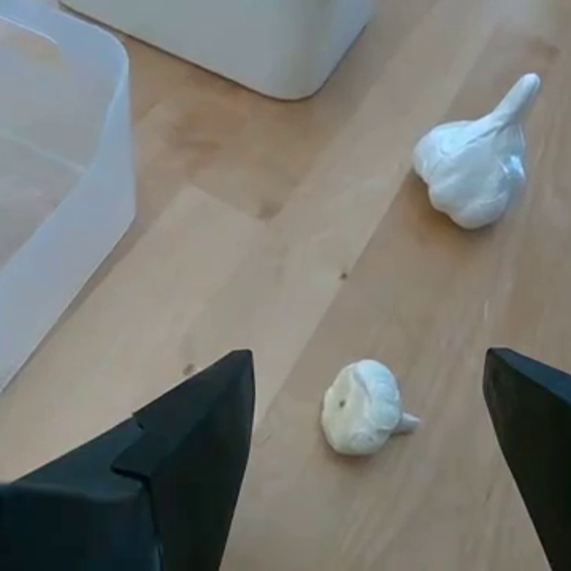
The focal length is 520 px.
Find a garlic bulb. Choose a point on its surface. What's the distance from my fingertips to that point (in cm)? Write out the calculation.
Where the fingertips would meet: at (367, 380), depth: about 11.0 cm
Garlic bulb: at (367, 417), depth: about 19.1 cm
Ahead = object depth - fingertip depth = 19.1 - 11.0 = 8.1 cm
Right of the fingertips: about 0.8 cm
Down from the fingertips: about 2.8 cm
Total distance = sqrt(ahead^2 + right^2 + down^2) = sqrt(8.1^2 + 0.8^2 + 2.8^2) = 8.6 cm
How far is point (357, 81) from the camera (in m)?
0.317
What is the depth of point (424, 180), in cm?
27.1
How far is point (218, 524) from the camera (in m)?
0.083
